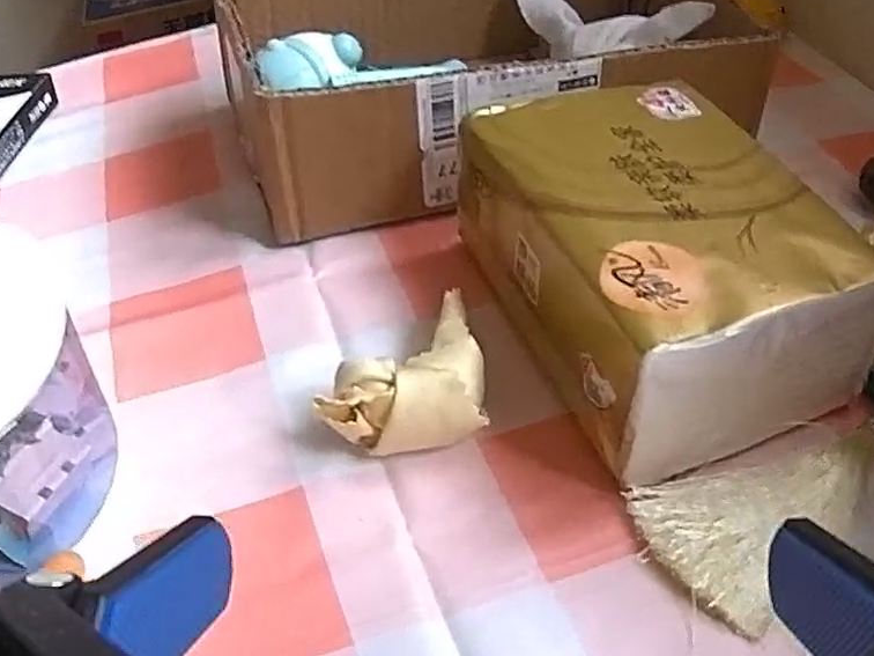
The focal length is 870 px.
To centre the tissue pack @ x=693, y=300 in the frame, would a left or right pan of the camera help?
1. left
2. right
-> 2
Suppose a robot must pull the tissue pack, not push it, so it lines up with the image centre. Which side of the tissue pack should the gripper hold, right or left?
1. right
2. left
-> 2
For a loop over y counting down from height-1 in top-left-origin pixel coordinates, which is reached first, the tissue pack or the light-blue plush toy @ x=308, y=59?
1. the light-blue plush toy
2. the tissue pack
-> 2
